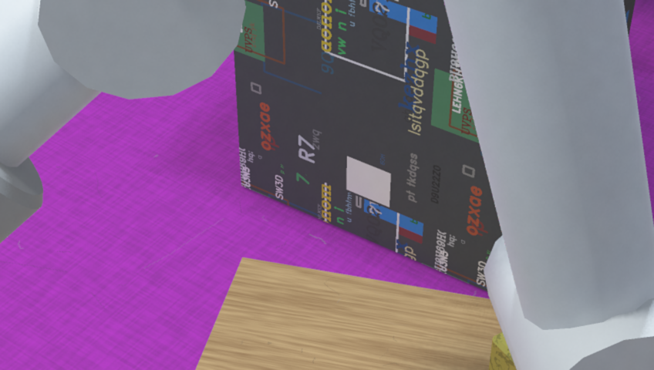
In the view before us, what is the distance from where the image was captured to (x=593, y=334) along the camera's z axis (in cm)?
38.1

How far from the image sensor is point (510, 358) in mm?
579

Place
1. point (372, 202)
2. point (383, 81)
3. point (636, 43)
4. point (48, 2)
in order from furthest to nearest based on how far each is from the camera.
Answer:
point (636, 43)
point (372, 202)
point (383, 81)
point (48, 2)

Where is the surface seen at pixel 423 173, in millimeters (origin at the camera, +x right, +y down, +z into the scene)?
(48, -6, 637)

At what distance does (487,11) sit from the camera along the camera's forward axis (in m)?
0.309

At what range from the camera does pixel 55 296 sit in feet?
2.166

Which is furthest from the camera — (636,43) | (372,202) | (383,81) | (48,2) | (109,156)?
(636,43)

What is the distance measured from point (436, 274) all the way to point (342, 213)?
0.061m

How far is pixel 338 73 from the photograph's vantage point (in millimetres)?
630

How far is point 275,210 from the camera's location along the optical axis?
2.333ft

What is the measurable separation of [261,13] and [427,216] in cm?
13.4

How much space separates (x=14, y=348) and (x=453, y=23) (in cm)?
38.2

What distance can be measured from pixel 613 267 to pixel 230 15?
0.436 ft

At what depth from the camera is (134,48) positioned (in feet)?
1.205

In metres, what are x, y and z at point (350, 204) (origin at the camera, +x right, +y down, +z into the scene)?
(0.013, 0.011, 0.681)

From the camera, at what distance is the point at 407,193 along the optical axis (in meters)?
0.652

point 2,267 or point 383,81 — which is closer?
point 383,81

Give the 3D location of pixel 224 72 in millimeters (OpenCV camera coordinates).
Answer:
(-65, -72, 811)

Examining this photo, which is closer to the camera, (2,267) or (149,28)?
(149,28)

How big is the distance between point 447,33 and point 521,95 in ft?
0.847

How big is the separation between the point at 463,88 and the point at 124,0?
0.263m

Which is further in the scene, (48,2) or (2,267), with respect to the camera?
(2,267)

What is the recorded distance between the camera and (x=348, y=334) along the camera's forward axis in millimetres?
638
